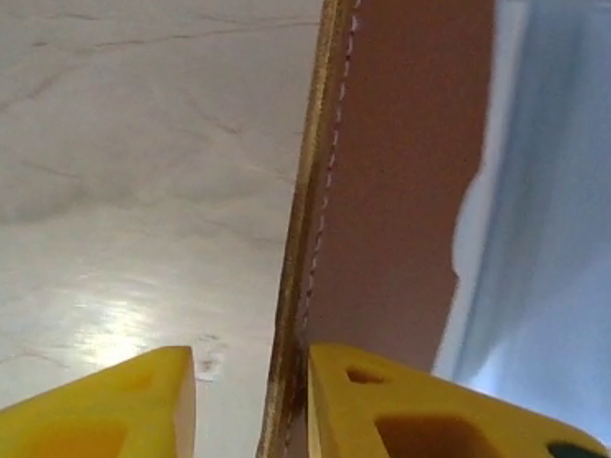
1. Someone sees this photo directly on a screen. Which half, right or left, should they look at to find the part of the brown card holder at (401, 81)?
right
2. Would telling the robot to swing its gripper rightward in the camera frame send it toward it or away from it, with respect to the wallet at (532, 201)?
toward it
